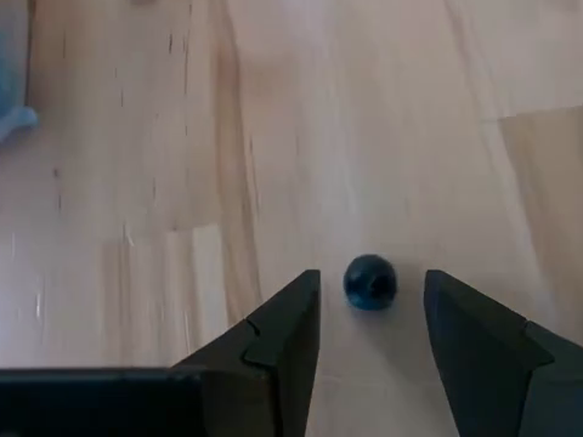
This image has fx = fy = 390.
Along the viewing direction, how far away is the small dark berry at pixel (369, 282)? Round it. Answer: 11 cm or so.
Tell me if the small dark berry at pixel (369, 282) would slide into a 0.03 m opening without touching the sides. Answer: Yes.
